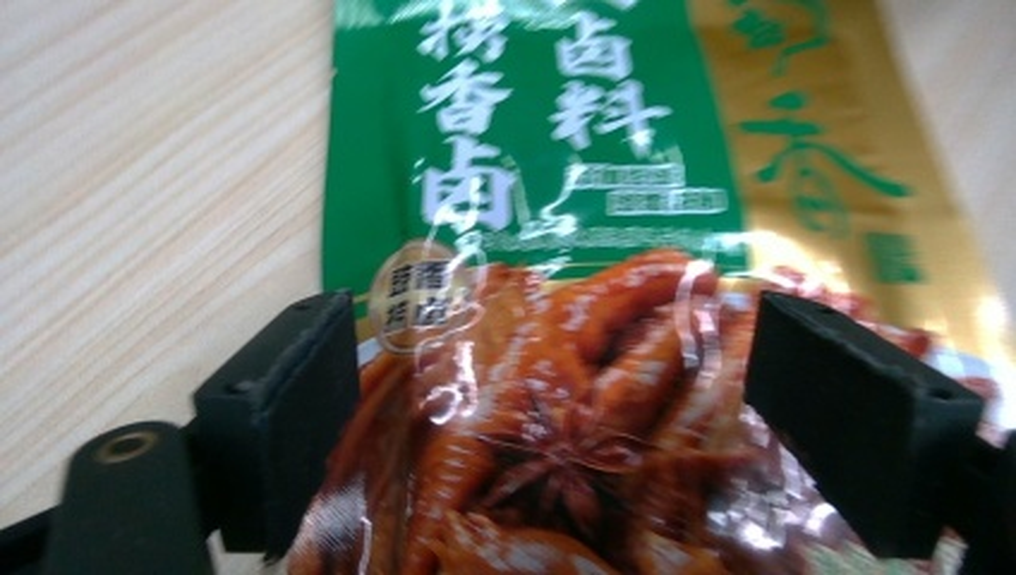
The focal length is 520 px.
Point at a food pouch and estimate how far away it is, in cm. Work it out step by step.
Position in the image: (614, 161)
Opposite edges: (353, 287), (993, 287)
Apparent size = 993 - 353 = 640 px
True size ~ 15.7 cm
Distance = focal length * true size / apparent size = 520 * 15.7 / 640 = 12.8 cm
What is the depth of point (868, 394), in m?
0.07
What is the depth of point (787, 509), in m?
0.10
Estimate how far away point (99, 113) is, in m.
0.15
